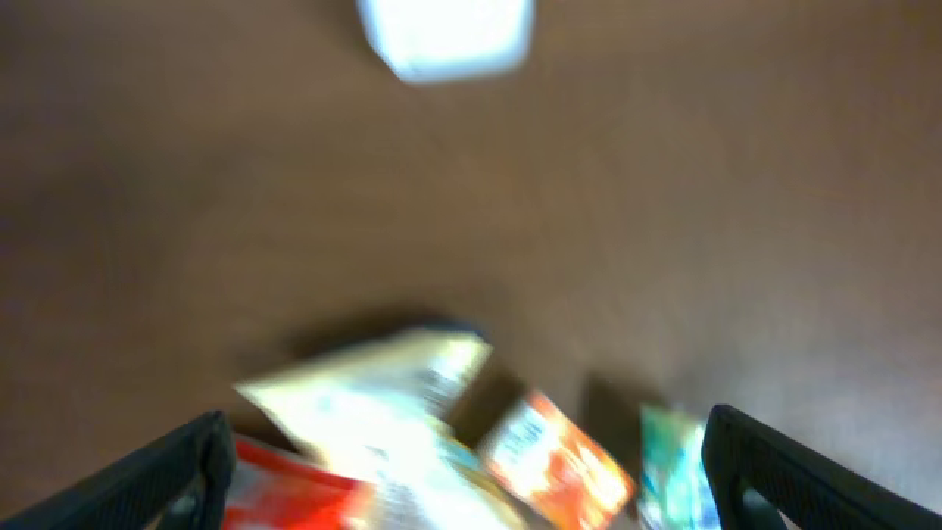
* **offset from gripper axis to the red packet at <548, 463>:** right 40 mm; down 132 mm
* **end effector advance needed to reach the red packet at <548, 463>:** 110 mm
